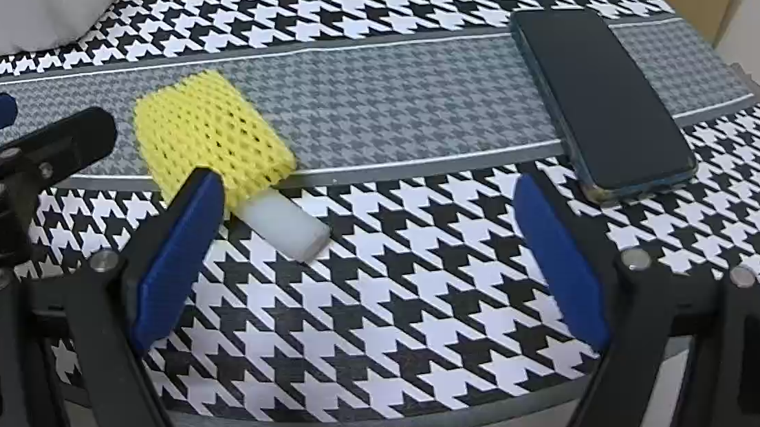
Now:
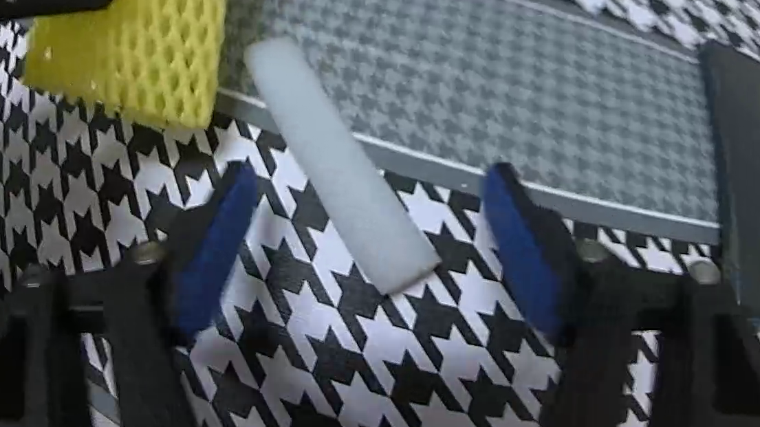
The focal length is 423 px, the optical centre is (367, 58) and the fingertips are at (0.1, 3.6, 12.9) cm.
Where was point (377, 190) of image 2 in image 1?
[278, 202]
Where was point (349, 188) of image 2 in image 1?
[256, 204]
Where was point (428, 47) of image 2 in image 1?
[286, 103]
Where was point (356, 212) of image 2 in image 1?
[268, 219]
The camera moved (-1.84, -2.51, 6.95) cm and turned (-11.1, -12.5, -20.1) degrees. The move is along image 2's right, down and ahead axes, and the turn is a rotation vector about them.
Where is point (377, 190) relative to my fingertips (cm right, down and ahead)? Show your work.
In image 1: (278, 202)
Lens distortion: small
Corrected for the turn = (278, 202) rotated by (11.1, 12.5, 20.1) degrees = (345, 93)
Disparity in y = 93 − 190 = -97 px
Pixels from centre = 93 − 58 = 35 px
Depth = (focal length × move down − pixels from centre × move ahead) / disparity = (423 × (-2.51) − 35 × 6.95) / (-97) = (-1061.73 − 243.25) / (-97) = -1304.98 / (-97) = 13.5 cm
Right of the camera = (x − centre x) × depth / focal length = (377 − 367) × 13.5 / 423 = 0.3 cm
Down from the camera = (y − centre y) × depth / focal length = (190 − 58) × 13.5 / 423 = 4.2 cm
From the fingertips = (right, down, depth) − fingertips = (0.3, 4.2, 13.5) − (0.1, 3.6, 12.9) = (0.2, 0.6, 0.6) cm
Is that point where the fingertips would close? yes
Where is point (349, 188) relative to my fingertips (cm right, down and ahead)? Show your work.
In image 1: (256, 204)
Lens distortion: small
Corrected for the turn = (256, 204) rotated by (11.1, 12.5, 20.1) degrees = (326, 87)
Disparity in y = 87 − 188 = -101 px
Pixels from centre = 87 − 58 = 29 px
Depth = (focal length × move down − pixels from centre × move ahead) / disparity = (423 × (-2.51) − 29 × 6.95) / (-101) = (-1061.73 − 201.55) / (-101) = -1263.28 / (-101) = 12.5 cm
Right of the camera ≈ -0.6 cm
Down from the camera ≈ 4.0 cm
From the fingertips = (right, down, depth) − fingertips = (-0.6, 4.0, 12.5) − (0.1, 3.6, 12.9) = (-0.7, 0.4, -0.4) cm
Is that point where the fingertips would close? yes
